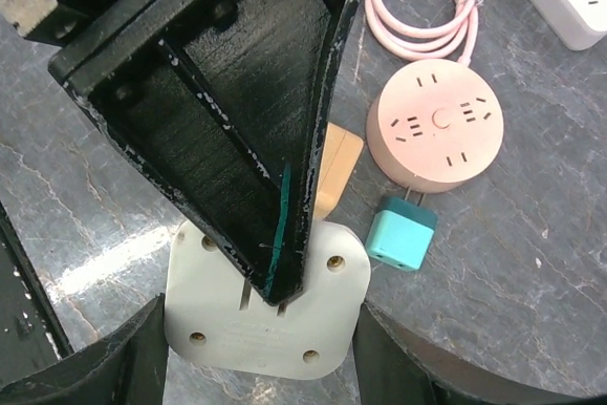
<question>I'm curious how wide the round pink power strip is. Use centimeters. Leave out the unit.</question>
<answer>10.6</answer>
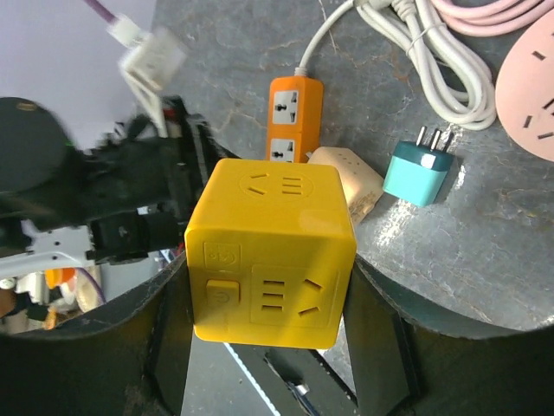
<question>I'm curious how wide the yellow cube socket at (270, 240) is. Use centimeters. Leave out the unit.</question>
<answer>5.8</answer>
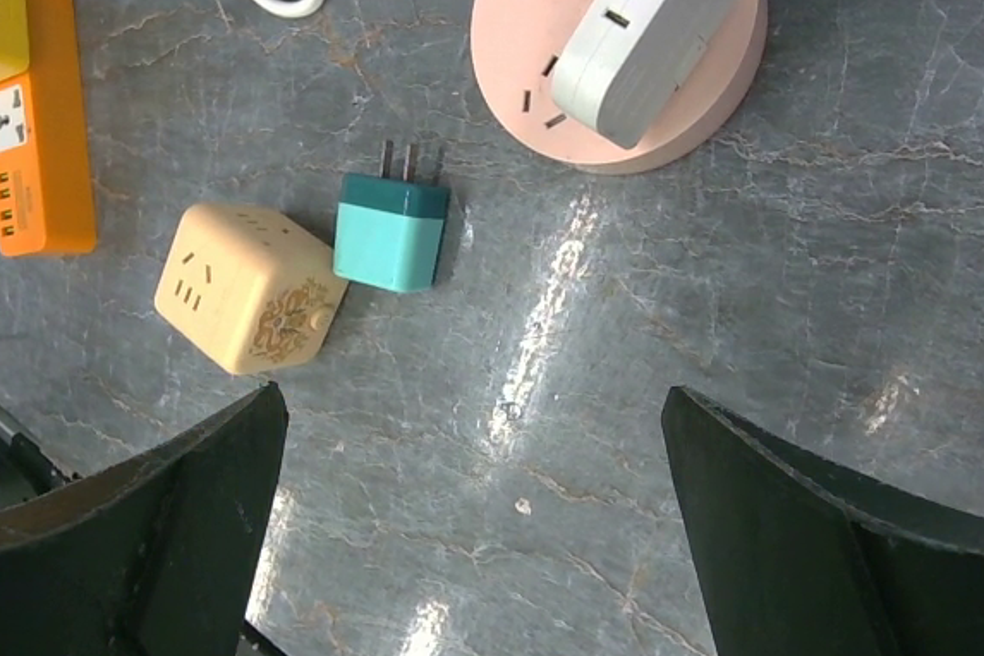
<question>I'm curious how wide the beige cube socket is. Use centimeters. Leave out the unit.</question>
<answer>7.4</answer>
